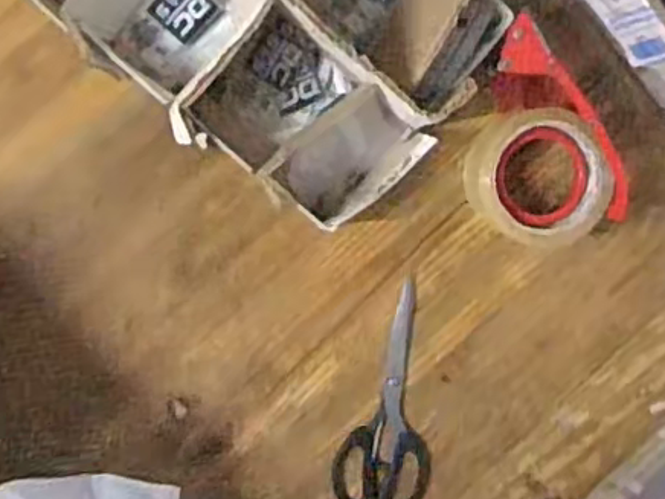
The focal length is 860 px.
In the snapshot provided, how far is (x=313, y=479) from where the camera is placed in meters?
0.698

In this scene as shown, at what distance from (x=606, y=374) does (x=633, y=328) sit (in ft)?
0.147

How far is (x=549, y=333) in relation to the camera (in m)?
0.706

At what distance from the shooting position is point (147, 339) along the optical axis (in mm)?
669

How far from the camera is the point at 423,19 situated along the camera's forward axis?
58.9cm

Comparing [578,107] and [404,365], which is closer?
[578,107]

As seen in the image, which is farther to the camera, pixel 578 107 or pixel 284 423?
pixel 284 423

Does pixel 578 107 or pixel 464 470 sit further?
pixel 464 470

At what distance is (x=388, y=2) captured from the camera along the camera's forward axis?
25.72 inches

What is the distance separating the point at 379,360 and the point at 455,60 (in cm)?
24.1

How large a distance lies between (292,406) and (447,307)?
5.78 inches

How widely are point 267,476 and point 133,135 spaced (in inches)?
11.28

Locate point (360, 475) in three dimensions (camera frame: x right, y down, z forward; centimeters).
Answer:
(2.3, 18.2, 69.6)

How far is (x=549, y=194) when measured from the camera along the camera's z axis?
0.687m

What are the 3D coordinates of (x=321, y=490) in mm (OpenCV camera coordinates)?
(-9, 194, 700)

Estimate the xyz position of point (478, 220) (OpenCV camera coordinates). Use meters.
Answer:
(0.117, -0.023, 0.686)

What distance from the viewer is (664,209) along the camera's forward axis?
70.1 cm

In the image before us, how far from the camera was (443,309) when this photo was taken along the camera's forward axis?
2.261 ft

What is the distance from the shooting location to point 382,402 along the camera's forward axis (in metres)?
0.691

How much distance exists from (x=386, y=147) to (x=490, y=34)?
11.4 cm

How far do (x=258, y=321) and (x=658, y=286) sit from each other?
0.333 m
